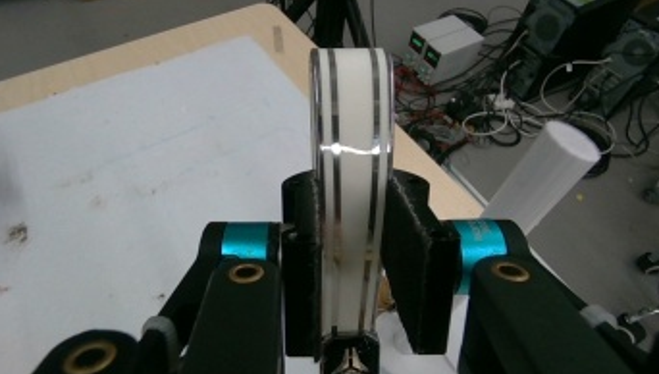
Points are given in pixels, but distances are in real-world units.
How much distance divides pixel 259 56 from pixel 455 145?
949 mm

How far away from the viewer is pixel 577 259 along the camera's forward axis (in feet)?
3.874

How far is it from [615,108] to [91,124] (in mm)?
1633

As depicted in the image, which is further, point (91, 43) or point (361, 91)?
point (91, 43)

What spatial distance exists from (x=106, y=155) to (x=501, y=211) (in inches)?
16.23

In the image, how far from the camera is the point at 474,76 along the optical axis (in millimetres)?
1600

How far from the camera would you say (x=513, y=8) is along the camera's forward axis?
1.941 meters

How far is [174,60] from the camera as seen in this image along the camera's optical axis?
1.772ft

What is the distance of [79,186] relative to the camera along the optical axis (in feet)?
1.354

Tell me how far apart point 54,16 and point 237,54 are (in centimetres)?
149.8

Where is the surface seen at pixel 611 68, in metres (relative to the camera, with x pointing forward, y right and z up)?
(1.427, 0.930, 0.391)

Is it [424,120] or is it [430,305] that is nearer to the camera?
[430,305]

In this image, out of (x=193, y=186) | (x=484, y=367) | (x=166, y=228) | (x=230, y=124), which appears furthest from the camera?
(x=230, y=124)

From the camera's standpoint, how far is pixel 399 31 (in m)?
1.763

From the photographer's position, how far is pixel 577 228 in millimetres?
1242

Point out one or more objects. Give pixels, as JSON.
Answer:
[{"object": "small metal clasp", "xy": [345, 359]}, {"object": "white band", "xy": [353, 153]}]

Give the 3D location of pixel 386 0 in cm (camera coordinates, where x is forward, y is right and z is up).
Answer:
(189.4, 25.2, 83.4)

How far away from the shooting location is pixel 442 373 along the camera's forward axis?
1.082 feet
